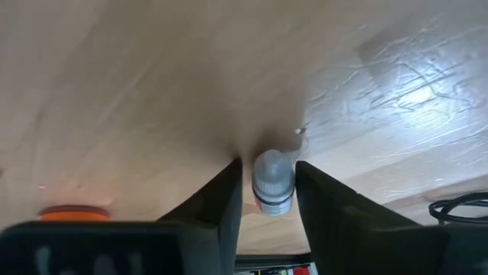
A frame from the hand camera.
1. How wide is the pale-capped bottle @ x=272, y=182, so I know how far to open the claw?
1.7 cm
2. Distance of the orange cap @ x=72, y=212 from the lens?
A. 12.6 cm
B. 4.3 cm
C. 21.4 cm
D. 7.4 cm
A. 12.6 cm
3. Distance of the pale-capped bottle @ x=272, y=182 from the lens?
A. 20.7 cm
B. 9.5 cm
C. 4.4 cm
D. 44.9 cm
B. 9.5 cm
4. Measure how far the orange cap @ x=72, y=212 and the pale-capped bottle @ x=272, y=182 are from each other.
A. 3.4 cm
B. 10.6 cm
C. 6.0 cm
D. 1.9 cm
B. 10.6 cm
